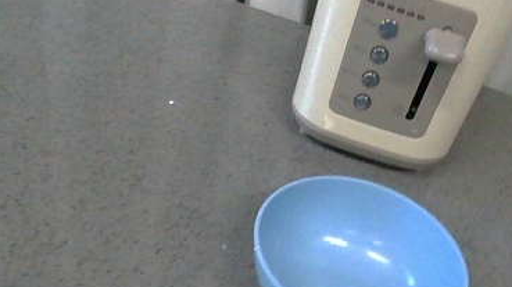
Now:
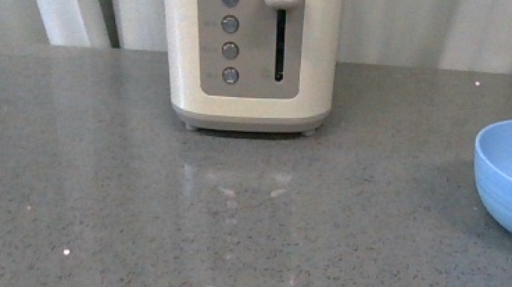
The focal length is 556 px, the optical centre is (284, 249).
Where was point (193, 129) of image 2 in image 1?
[306, 135]
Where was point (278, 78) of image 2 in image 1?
[408, 117]
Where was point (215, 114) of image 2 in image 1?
[334, 131]
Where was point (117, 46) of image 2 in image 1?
out of view
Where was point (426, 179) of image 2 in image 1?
out of view
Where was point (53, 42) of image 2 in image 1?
out of view
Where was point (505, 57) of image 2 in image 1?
out of view
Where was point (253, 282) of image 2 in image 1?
out of view
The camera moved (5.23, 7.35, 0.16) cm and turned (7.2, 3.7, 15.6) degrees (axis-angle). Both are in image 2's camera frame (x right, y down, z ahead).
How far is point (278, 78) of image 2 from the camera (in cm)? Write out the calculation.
Same point in image 1: (408, 117)
Lens distortion: small
Corrected for the turn = (408, 117) rotated by (-7.2, -3.7, -15.6) degrees = (339, 167)
Shift in y = 167 - 78 = 89 px
Pixels from centre = 167 - 249 = -82 px
Depth = (focal length × move down - pixels from centre × move ahead) / shift = (556 × 7.35 - (-82) × 0.16) / 89 = (4086.6 - (-13.12)) / 89 = 4099.72 / 89 = 46.1 cm
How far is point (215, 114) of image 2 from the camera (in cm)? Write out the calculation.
Same point in image 1: (334, 131)
Lens distortion: small
Corrected for the turn = (334, 131) rotated by (-7.2, -3.7, -15.6) degrees = (274, 198)
Shift in y = 198 - 114 = 84 px
Pixels from centre = 198 - 249 = -51 px
Depth = (focal length × move down - pixels from centre × move ahead) / shift = (556 × 7.35 - (-51) × 0.16) / 84 = (4086.6 - (-8.16)) / 84 = 4094.76 / 84 = 48.7 cm
